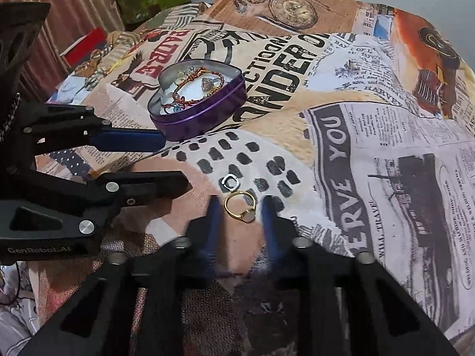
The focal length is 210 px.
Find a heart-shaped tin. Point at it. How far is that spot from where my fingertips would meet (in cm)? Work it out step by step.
Where the fingertips would meet: at (239, 209), depth ≈ 12.9 cm
Heart-shaped tin: at (206, 119), depth ≈ 19.4 cm
Forward = object depth − fingertip depth = 19.4 − 12.9 = 6.5 cm
Right of the fingertips ≈ -3.0 cm
Down from the fingertips ≈ -6.6 cm
Straight-line distance = √(forward² + right² + down²) = √(6.5² + (-3.0)² + (-6.6)²) = 9.7 cm
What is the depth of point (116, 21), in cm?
129.9
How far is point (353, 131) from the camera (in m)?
0.150
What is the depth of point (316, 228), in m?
0.110
